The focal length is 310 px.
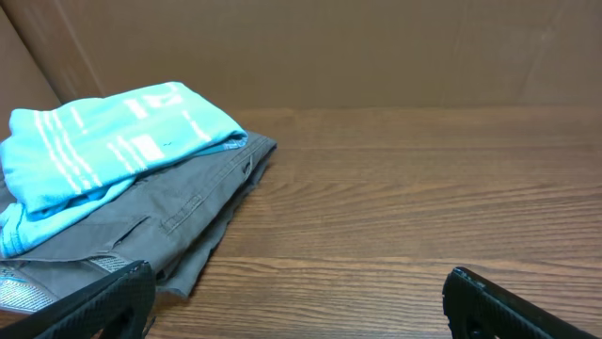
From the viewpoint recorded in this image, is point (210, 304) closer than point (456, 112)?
Yes

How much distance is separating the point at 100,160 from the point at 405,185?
1.135ft

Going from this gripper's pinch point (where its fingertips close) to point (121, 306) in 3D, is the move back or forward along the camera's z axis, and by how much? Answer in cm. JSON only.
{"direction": "back", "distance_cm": 1.7}

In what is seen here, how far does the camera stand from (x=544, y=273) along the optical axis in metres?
0.276

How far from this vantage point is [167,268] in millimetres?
246

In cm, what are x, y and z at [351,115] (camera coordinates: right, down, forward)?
(9.2, -10.3, 57.2)

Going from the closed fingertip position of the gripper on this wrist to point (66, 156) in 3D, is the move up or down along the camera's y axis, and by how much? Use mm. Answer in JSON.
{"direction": "up", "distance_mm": 47}

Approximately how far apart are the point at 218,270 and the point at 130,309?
0.718ft

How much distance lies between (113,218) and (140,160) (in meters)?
0.072

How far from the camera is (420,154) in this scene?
0.451 meters

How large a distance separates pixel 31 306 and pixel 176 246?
11.4 centimetres

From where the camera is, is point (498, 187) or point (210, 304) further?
point (498, 187)

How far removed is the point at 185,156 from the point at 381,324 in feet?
0.822

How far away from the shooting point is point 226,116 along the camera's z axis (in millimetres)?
379

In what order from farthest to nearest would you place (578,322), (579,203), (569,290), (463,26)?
(463,26) > (579,203) > (569,290) > (578,322)

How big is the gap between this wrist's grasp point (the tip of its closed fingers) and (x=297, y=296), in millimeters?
187

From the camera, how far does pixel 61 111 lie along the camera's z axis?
343 millimetres

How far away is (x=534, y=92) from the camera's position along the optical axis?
57.0 cm

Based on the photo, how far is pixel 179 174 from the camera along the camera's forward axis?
1.027 feet

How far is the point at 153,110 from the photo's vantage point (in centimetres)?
36.8

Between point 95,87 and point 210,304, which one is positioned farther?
point 95,87

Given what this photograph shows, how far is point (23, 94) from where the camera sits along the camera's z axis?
1.792 feet

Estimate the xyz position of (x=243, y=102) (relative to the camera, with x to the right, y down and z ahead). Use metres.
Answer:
(-0.117, -0.135, 0.606)

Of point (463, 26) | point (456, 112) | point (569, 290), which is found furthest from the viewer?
point (456, 112)

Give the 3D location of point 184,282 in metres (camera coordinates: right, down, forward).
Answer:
(-0.099, 0.094, 0.256)

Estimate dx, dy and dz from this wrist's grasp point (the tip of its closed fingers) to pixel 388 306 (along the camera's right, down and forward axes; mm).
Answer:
(74, 81, 160)

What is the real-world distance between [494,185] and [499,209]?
0.047m
